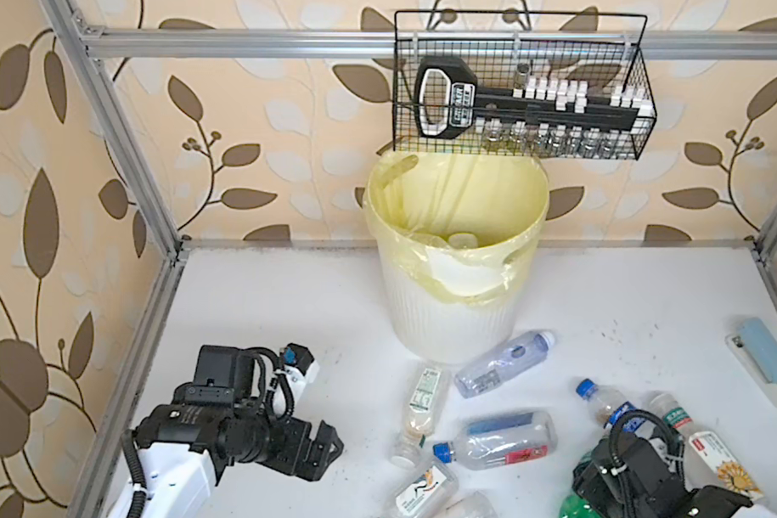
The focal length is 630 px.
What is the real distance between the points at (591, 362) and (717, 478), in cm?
27.6
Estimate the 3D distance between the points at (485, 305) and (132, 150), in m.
0.679
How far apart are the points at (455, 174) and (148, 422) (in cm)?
62.4
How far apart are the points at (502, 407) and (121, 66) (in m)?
0.809
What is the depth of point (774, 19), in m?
0.911
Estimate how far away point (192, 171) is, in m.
1.129
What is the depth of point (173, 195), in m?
1.181
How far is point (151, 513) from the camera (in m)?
0.492
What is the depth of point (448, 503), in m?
0.875
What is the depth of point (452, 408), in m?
1.002
